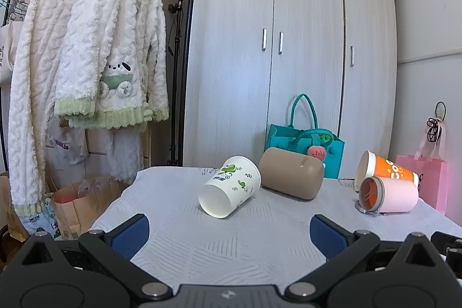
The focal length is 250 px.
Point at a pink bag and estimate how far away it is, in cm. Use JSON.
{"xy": [432, 170], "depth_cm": 72.6}
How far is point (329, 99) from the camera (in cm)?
102.6
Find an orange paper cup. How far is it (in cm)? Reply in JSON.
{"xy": [372, 164], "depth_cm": 43.5}
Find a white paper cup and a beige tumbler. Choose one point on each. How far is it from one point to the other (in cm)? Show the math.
White paper cup: at (237, 179), depth ~ 33.7 cm
Beige tumbler: at (293, 173), depth ~ 39.8 cm
Gap in the image plane ~ 9.4 cm
Depth gap = 39.8 - 33.7 = 6.1 cm
Distance = sqrt(gap in the image plane**2 + depth gap**2) = sqrt(9.4**2 + 6.1**2) = 11.2 cm
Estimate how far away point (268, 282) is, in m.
0.210
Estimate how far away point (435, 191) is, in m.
0.693
